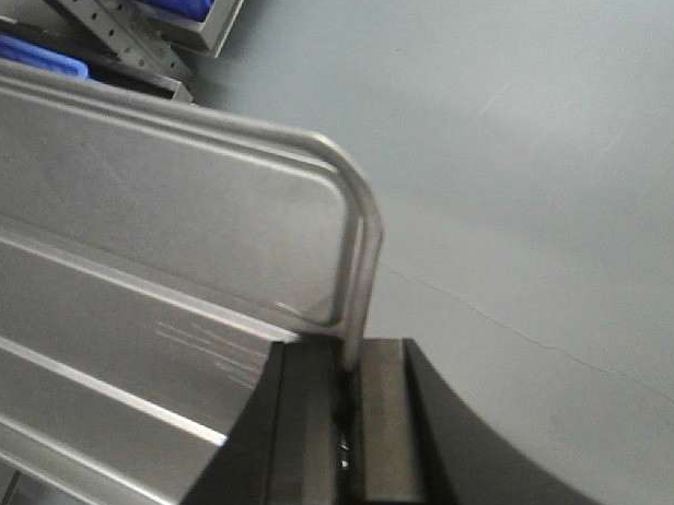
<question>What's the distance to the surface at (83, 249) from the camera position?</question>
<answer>The distance between the lens and the surface at (83, 249) is 5.8 in.</answer>
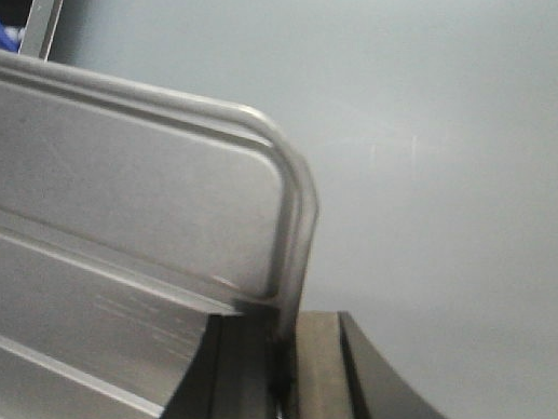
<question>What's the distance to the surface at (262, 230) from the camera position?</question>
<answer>The distance between the lens and the surface at (262, 230) is 4.8 in.</answer>
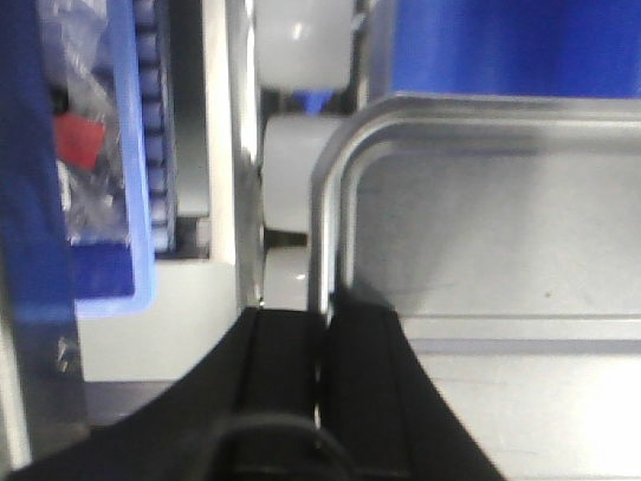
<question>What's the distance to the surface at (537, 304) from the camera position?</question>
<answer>The distance between the lens and the surface at (537, 304) is 5.2 in.</answer>
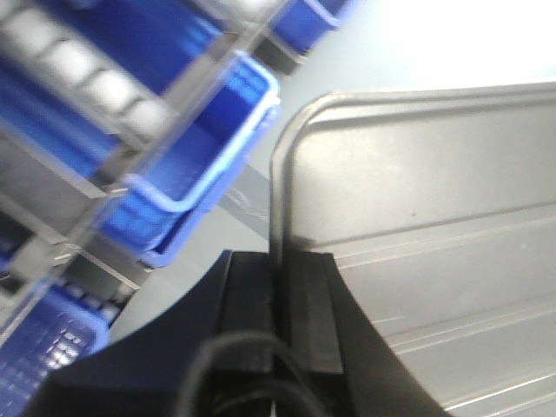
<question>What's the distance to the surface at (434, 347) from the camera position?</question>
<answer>The distance between the lens and the surface at (434, 347) is 6.9 in.</answer>
